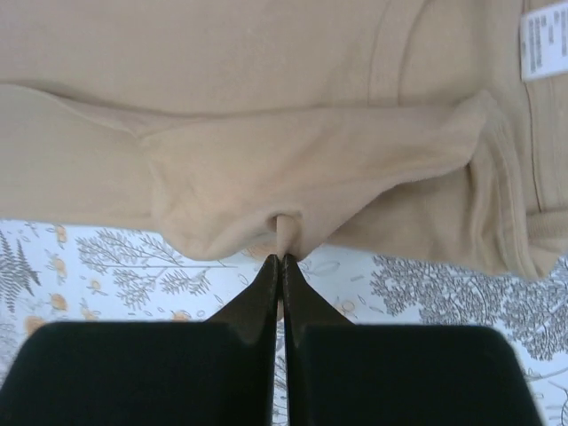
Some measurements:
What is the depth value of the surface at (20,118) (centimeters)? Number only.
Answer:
28.4
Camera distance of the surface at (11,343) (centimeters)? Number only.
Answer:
38.4
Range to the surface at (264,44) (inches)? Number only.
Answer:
8.4
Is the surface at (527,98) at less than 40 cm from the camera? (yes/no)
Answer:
yes
